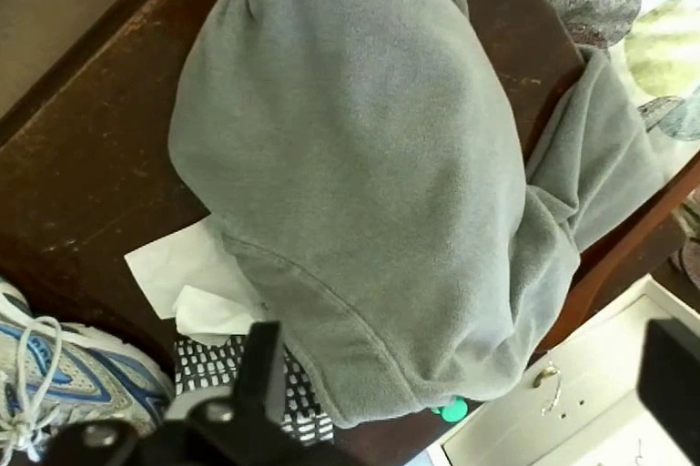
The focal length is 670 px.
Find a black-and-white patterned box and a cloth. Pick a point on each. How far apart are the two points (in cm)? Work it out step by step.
Black-and-white patterned box: at (208, 364), depth ≈ 57.5 cm
Cloth: at (355, 157), depth ≈ 42.4 cm
Offset across the image ≈ 19.8 cm
Depth offset = 57.5 - 42.4 = 15.1 cm
Total distance = √(offset across the image² + depth offset²) = √(19.8² + 15.1²) = 24.9 cm
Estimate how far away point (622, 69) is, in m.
0.96
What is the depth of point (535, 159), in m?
0.58
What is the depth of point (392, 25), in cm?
38.7
